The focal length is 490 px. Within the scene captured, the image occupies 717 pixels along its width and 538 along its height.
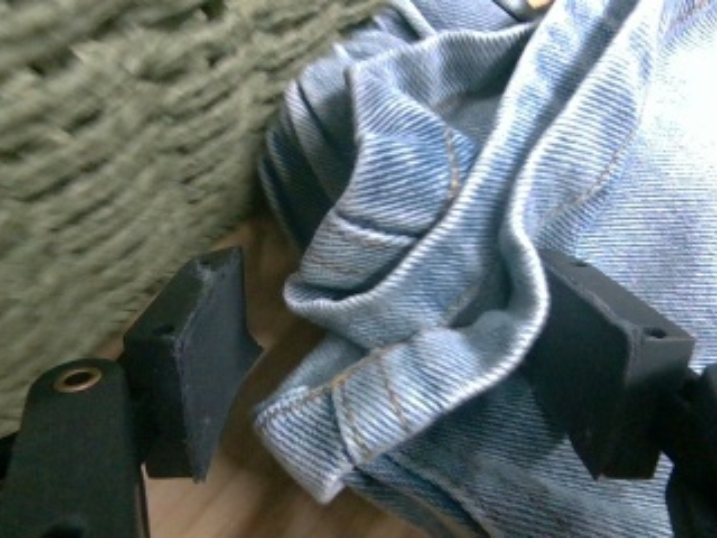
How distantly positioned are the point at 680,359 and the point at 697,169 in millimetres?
66

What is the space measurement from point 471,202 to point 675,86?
72 mm

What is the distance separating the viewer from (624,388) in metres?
0.073

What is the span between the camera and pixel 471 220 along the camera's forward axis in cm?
9.4

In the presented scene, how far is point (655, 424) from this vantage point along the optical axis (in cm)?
7.5

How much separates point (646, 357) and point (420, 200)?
57mm

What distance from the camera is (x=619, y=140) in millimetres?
96

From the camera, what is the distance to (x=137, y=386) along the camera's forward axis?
0.071 meters

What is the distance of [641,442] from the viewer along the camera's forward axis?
0.249 feet

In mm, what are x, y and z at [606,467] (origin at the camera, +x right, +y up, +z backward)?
(39, -31, -77)

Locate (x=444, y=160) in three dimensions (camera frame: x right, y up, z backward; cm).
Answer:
(1.8, 2.3, -10.3)

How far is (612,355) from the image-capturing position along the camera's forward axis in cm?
7.5

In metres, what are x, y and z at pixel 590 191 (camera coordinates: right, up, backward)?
(0.046, 0.015, -0.098)

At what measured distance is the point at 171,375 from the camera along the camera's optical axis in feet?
0.231

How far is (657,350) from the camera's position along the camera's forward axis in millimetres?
71
